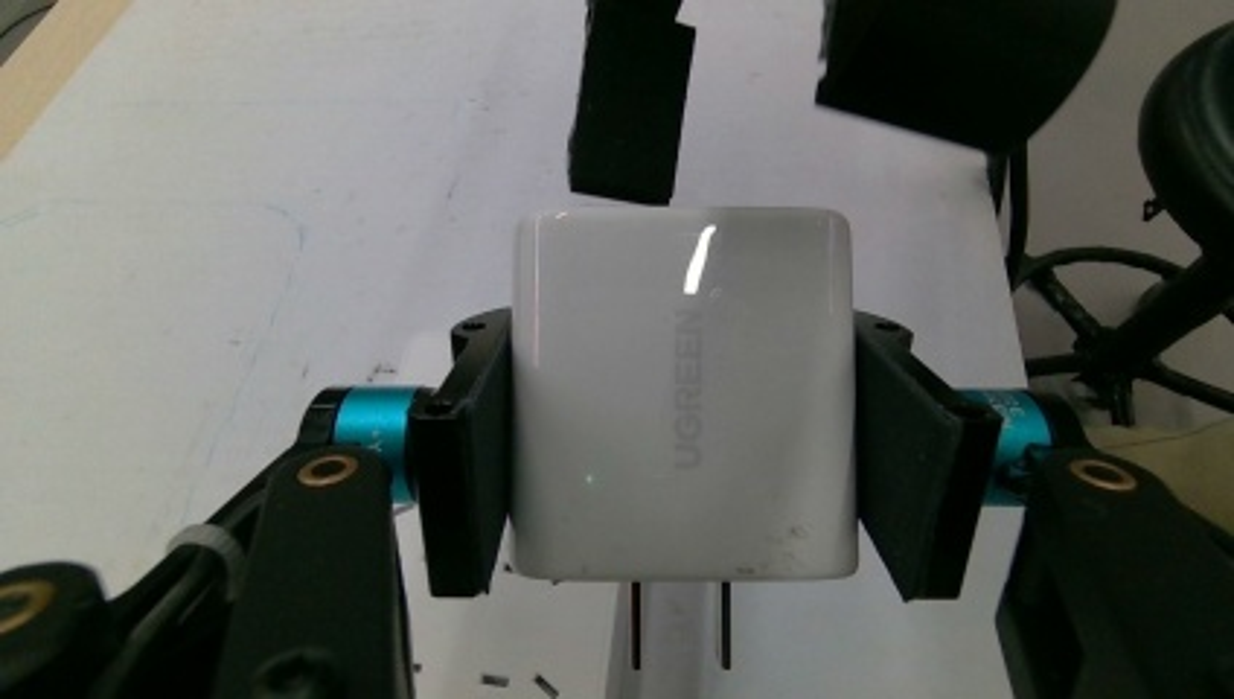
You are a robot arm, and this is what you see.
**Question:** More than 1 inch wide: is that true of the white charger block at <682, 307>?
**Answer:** yep

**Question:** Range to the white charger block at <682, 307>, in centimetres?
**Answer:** about 8 centimetres

